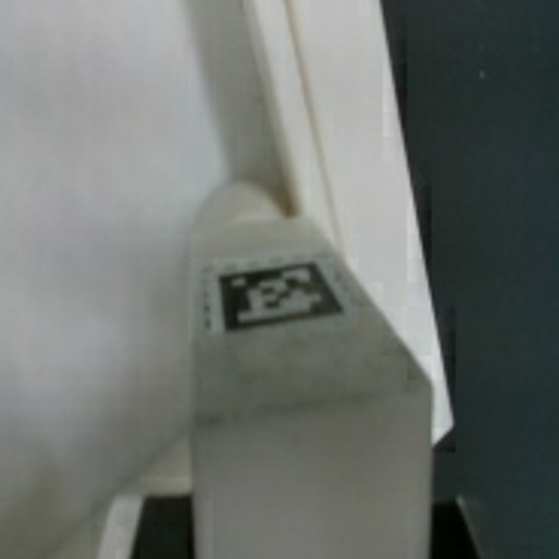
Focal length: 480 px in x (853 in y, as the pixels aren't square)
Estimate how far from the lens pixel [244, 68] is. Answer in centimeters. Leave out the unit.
13.8
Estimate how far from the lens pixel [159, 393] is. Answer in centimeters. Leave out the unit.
14.6
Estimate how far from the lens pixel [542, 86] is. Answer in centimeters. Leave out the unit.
16.8
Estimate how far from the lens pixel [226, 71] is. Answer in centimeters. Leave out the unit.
13.7
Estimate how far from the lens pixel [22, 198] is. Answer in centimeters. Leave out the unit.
13.1
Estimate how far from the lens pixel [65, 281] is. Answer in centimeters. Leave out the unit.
13.6
